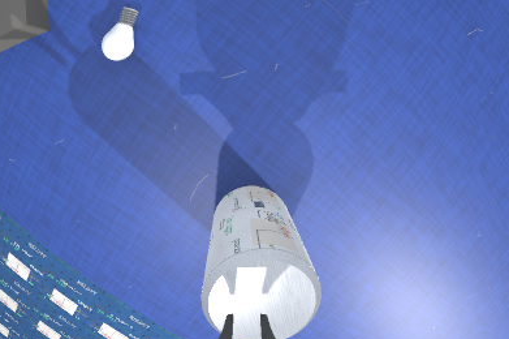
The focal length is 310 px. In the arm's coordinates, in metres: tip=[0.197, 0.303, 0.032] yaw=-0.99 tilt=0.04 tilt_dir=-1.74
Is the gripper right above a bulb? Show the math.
Bulb: at (120, 37)
Spot straight below the gripper: (245, 301)
Gap right in the image ≈ -0.088 m
Gap up in the image ≈ 0.155 m
Image right, in the arm's axes = (cos(yaw), sin(yaw)) = (cos(-0.99), sin(-0.99)) = (0.549, -0.836)
Image up, in the arm's axes = (-sin(yaw), cos(yaw)) = (0.836, 0.549)
Move = gap right × image right + gap up × image up = -0.088 × (0.549, -0.836) + 0.155 × (0.836, 0.549) = (0.081, 0.159) m
Target = tip + move = (0.197, 0.303) + (0.081, 0.159) = (0.278, 0.462) m
Distance to move = √(0.081² + 0.159²) = 0.178 m
Lined up (within 0.02 m)? 0.178 ≥ 0.02, so no
